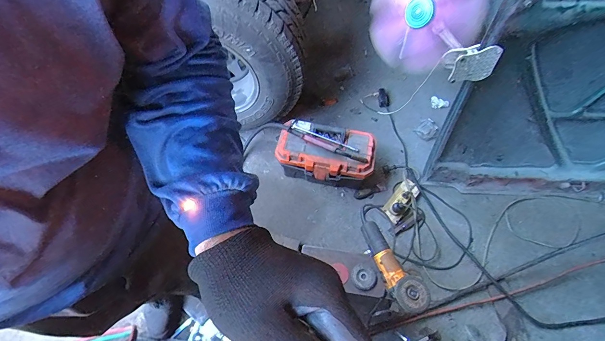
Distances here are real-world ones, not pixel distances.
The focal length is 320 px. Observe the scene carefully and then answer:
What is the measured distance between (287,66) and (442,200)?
88.1 centimetres

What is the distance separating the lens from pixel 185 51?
0.933ft

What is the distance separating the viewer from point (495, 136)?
1237 millimetres

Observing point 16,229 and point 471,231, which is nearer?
point 16,229

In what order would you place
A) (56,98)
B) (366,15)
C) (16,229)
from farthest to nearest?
(366,15) > (16,229) > (56,98)

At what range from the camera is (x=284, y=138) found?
1.321 meters

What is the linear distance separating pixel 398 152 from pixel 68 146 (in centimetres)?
141.9

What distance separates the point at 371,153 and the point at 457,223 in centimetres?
50.9

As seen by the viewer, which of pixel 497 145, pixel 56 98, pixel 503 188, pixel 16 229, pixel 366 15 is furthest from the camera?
pixel 366 15

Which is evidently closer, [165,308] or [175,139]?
[175,139]

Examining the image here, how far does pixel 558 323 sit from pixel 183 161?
150.5 cm

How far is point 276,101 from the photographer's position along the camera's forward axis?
128.0cm

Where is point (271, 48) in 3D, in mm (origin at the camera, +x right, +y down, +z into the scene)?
(-100, -397, 1049)

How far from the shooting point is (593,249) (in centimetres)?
129.0

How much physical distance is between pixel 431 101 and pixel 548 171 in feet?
1.948

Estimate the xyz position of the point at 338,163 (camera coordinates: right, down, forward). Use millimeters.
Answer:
(141, -27, 1246)

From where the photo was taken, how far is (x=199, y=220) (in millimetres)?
250

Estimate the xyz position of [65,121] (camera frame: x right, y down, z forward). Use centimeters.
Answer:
(-16.5, -3.4, 22.3)

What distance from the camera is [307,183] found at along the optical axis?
4.695 ft

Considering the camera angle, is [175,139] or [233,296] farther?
[175,139]

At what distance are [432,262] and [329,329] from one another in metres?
1.195

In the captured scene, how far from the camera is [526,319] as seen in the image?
1160 millimetres

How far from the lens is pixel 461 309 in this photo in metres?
1.195
